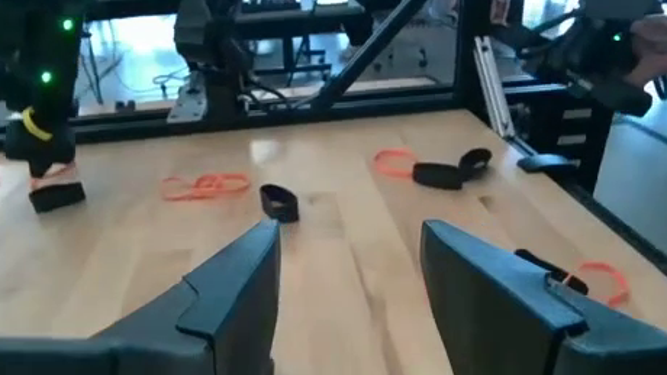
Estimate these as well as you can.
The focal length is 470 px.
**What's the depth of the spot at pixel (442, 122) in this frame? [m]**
0.666 meters.

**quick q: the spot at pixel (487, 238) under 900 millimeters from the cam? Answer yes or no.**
Yes.

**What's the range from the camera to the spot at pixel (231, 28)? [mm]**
625 millimeters.

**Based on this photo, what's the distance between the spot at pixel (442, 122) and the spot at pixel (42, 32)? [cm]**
49.6 centimeters.

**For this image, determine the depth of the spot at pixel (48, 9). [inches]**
16.5 inches.

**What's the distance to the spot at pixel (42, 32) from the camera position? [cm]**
42.5 centimeters.

